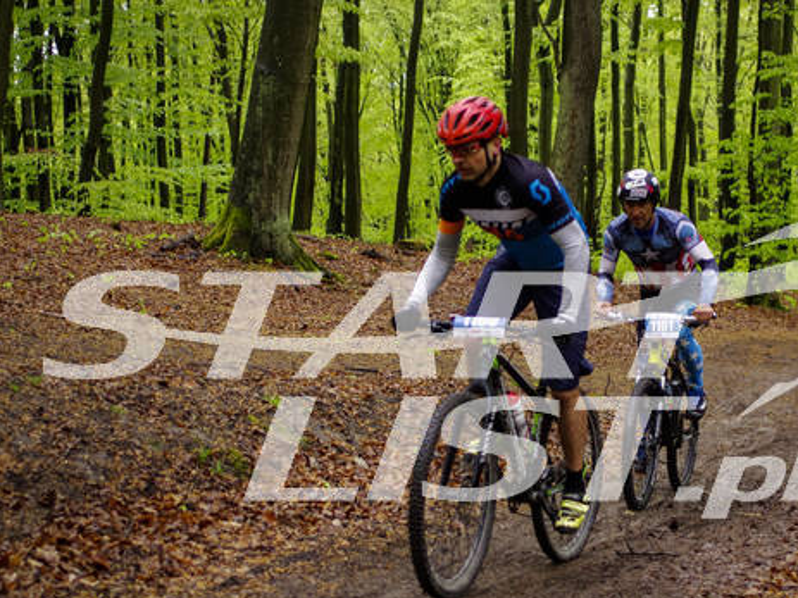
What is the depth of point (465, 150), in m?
5.605
